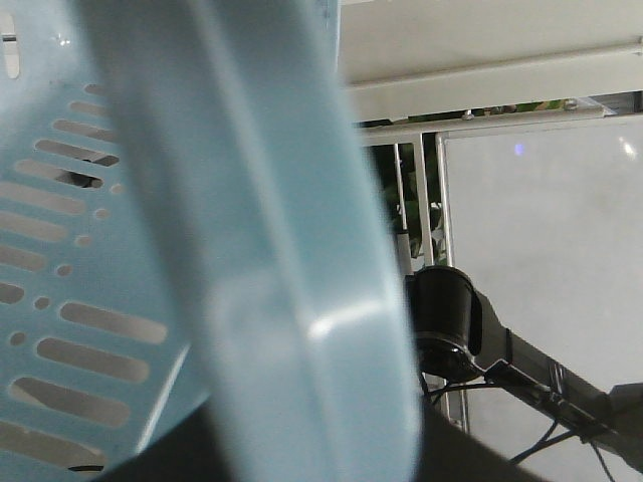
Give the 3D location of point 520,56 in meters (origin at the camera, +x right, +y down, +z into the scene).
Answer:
(0.451, -0.349, 1.075)

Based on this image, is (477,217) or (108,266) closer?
(108,266)

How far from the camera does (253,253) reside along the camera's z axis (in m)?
0.064

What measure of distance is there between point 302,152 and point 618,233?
3.640ft

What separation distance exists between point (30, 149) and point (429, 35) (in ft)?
3.116

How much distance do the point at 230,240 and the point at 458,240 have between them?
113.8 cm

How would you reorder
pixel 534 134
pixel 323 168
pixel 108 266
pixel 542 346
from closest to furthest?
pixel 323 168, pixel 108 266, pixel 534 134, pixel 542 346

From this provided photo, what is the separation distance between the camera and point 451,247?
111.3cm

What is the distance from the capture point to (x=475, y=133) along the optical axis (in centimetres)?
95.8

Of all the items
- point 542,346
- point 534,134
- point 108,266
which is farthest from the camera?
point 542,346

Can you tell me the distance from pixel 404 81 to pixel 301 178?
1.147 m

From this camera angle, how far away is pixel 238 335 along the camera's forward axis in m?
0.070

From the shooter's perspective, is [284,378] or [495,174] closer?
[284,378]

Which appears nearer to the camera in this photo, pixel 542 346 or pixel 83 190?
pixel 83 190

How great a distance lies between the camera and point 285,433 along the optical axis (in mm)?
65

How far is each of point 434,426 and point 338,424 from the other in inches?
0.81

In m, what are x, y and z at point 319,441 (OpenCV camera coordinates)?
(0.001, 0.028, 0.064)

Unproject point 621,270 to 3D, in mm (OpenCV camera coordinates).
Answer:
(634, 106, 1023)

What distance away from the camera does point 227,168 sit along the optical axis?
0.061 m

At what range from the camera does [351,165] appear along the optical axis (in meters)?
0.061

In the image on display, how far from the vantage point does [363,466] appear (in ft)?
0.210

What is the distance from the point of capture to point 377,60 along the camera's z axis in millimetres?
1128
